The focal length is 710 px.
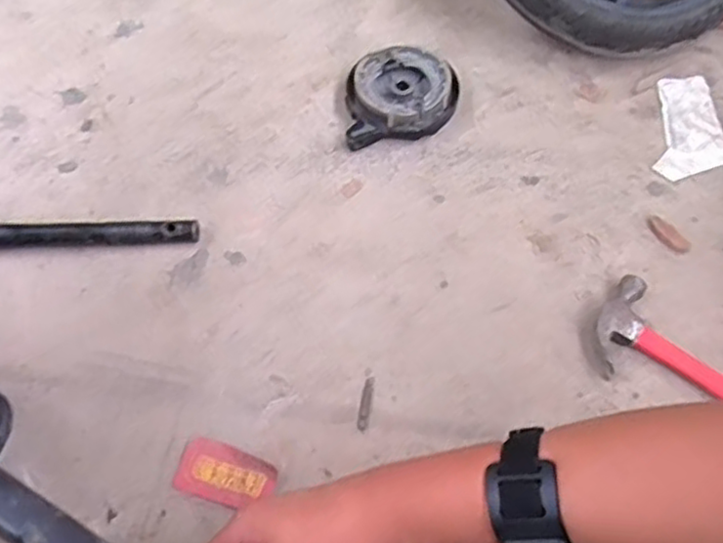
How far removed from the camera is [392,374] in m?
0.691

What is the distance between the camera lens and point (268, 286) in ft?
2.428

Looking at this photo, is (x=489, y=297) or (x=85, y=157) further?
(x=85, y=157)

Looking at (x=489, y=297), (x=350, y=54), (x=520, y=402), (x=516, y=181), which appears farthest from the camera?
(x=350, y=54)

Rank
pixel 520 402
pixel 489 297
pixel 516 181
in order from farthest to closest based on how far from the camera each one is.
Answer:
pixel 516 181
pixel 489 297
pixel 520 402

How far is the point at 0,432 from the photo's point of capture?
658mm

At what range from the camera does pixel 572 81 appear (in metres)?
0.885

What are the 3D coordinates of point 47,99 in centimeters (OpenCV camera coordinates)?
(-38.8, -21.3, 87.6)

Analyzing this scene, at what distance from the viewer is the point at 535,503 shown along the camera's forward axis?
1.182 ft

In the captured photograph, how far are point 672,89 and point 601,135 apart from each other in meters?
0.114

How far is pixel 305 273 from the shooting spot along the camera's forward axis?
2.446 feet

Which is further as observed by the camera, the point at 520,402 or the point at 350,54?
the point at 350,54

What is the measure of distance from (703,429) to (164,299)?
54.0cm

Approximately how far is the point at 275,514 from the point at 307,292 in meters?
0.350

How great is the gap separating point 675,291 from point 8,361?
26.88 inches

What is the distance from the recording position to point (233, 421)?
2.194 ft

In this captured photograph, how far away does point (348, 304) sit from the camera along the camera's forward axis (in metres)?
0.730

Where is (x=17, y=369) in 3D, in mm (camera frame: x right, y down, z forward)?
(-337, 96, 694)

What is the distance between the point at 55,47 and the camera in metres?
0.925

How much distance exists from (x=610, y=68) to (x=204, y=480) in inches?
27.03

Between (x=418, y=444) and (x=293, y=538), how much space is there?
0.885 ft

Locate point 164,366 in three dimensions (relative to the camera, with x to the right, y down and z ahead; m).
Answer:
(-0.193, 0.094, 0.697)
